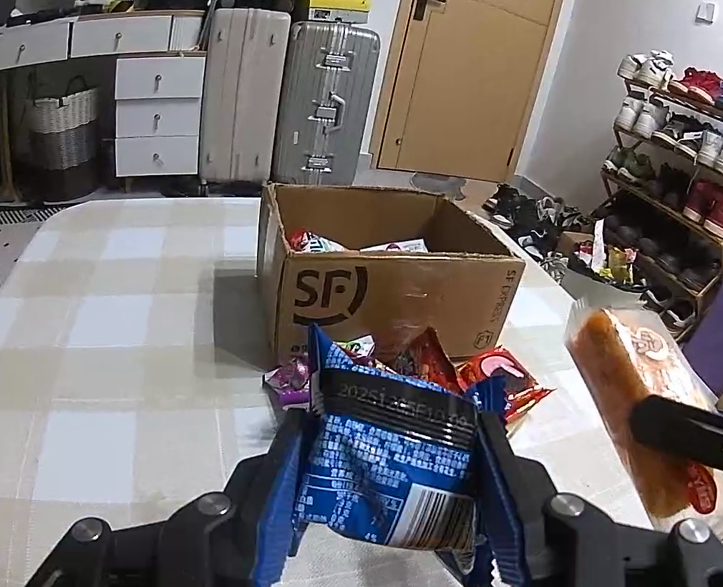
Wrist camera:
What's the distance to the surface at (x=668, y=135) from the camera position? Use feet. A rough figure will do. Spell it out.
Five feet.

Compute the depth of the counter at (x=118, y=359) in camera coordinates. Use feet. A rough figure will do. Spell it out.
One foot.

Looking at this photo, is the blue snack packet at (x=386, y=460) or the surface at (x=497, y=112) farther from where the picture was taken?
The surface at (x=497, y=112).

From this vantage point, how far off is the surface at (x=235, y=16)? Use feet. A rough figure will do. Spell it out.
Five feet.

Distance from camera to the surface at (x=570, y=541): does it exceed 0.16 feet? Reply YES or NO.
YES.

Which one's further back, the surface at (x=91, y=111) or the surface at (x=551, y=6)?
The surface at (x=551, y=6).

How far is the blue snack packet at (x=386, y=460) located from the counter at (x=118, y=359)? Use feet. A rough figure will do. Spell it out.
One foot.

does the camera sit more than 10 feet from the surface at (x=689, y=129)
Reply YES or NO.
NO.

